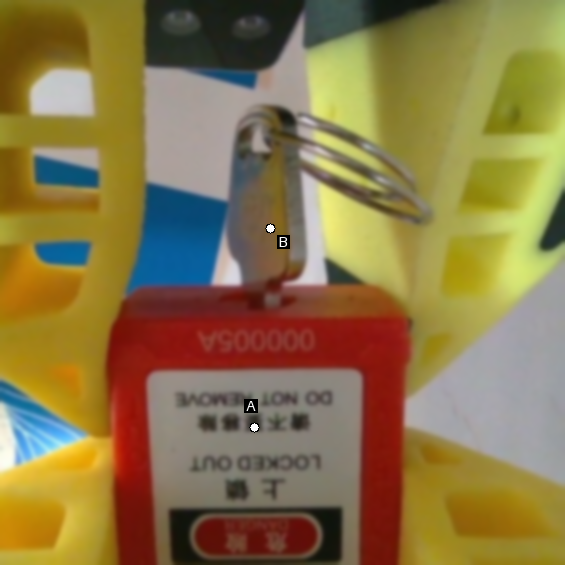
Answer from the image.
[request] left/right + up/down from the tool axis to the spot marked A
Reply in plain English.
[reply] Go 0.1 centimetres to the left and 2.1 centimetres up.
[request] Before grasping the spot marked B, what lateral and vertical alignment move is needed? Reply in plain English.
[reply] About 0.1 centimetres to the right and 4.1 centimetres up.
